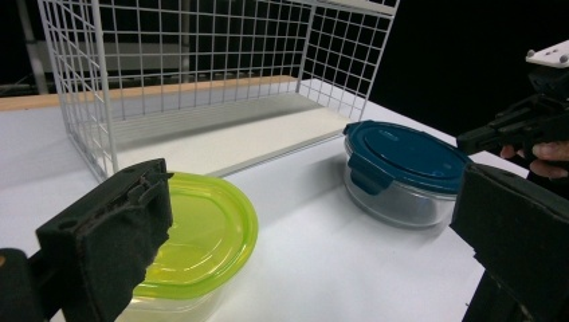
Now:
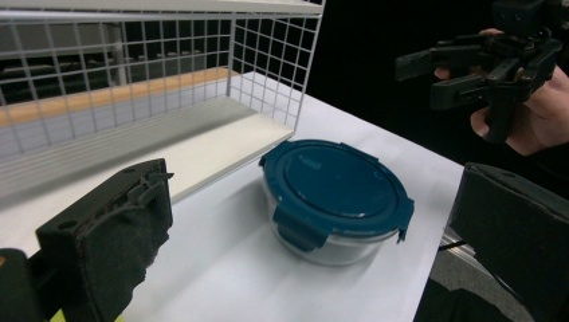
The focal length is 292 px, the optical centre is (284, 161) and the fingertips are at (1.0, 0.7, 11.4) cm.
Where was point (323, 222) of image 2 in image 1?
[397, 172]
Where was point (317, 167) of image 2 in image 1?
[394, 139]
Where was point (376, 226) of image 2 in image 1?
[447, 185]
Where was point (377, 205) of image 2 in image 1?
[448, 172]
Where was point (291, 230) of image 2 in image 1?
[365, 175]
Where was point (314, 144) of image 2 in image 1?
[391, 126]
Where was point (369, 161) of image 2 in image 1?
[440, 143]
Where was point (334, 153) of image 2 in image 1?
[409, 134]
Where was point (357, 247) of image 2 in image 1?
[429, 200]
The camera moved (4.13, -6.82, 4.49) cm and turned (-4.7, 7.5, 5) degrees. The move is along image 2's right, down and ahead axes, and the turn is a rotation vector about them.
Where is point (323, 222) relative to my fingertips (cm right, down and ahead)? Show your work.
Match in image 1: (397, 172)
Lens distortion: small
With the camera's turn undone = (397, 172) rotated by (4.7, -7.5, -5) degrees = (355, 140)
Shift in y = 140 - 222 = -82 px
Pixels from centre = 140 - 161 = -21 px
Depth = (focal length * move down - pixels from centre * move ahead) / shift = (292 * (-6.82) - (-21) * 4.49) / (-82) = (-1991.44 - (-94.29)) / (-82) = -1897.15 / (-82) = 23.1 cm
Right of the camera = (x - centre x) * depth / focal length = (323 - 284) * 23.1 / 292 = 3.1 cm
Down from the camera = (y - centre y) * depth / focal length = (222 - 161) * 23.1 / 292 = 4.8 cm
From the fingertips = (right, down, depth) - fingertips = (3.1, 4.8, 23.1) - (1.0, 0.7, 11.4) = (2.1, 4.1, 11.7) cm
Between the fingers? no
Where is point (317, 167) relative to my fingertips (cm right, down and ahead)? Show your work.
Match in image 1: (394, 139)
Lens distortion: small
With the camera's turn undone = (394, 139) rotated by (4.7, -7.5, -5) degrees = (350, 108)
Shift in y = 108 - 167 = -59 px
Pixels from centre = 108 - 161 = -53 px
Depth = (focal length * move down - pixels from centre * move ahead) / shift = (292 * (-6.82) - (-53) * 4.49) / (-59) = (-1991.44 - (-237.97)) / (-59) = -1753.47 / (-59) = 29.7 cm
Right of the camera = (x - centre x) * depth / focal length = (317 - 284) * 29.7 / 292 = 3.4 cm
Down from the camera = (y - centre y) * depth / focal length = (167 - 161) * 29.7 / 292 = 0.6 cm
From the fingertips = (right, down, depth) - fingertips = (3.4, 0.6, 29.7) - (1.0, 0.7, 11.4) = (2.4, -0.1, 18.3) cm
Between the fingers? no
